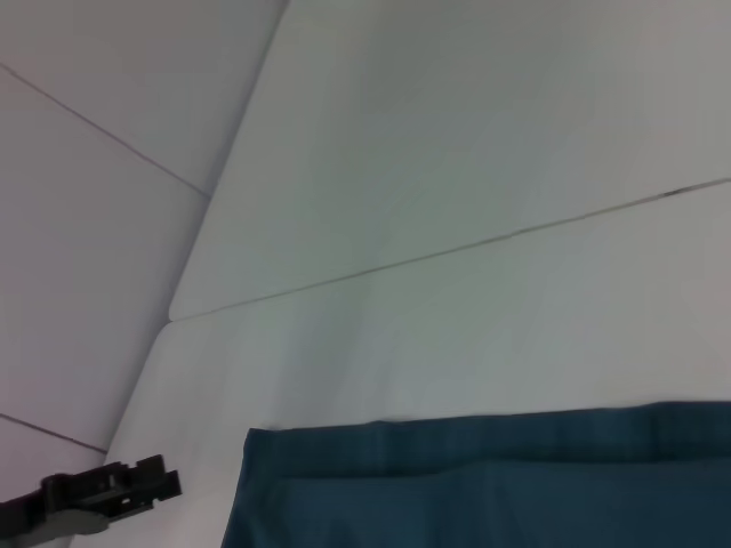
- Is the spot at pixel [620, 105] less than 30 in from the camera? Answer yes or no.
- Yes.
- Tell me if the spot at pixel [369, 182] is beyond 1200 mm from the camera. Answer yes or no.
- No.
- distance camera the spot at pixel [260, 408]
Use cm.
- 66.3 cm.
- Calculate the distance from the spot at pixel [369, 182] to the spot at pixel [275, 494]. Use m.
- 0.321 m.
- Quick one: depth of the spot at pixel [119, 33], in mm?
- 994 mm.
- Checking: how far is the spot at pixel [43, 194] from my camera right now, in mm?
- 918 mm.
